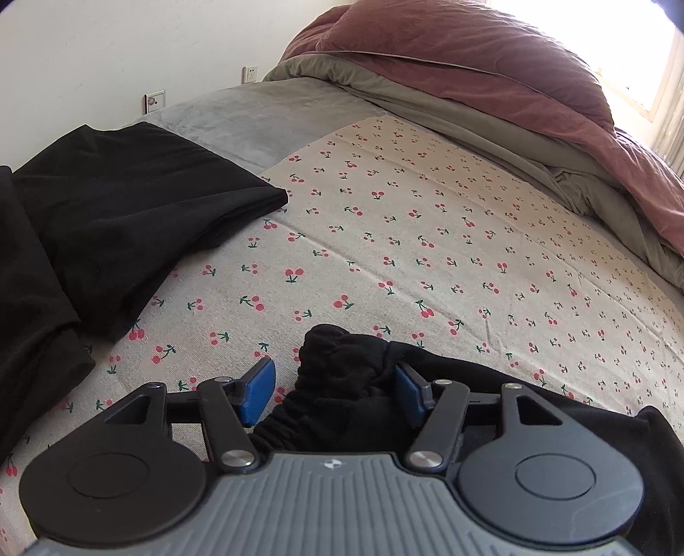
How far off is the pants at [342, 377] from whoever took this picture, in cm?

I'd estimate 14.1 centimeters.

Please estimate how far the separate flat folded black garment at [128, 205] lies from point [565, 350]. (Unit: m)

roughly 0.395 meters

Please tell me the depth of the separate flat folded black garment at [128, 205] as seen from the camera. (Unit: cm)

The separate flat folded black garment at [128, 205] sits about 21.6 centimeters away.

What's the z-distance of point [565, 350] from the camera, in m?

Roughly 0.229 meters.

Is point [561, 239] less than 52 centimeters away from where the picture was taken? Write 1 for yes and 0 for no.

1

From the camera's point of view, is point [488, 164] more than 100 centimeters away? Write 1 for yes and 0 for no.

0

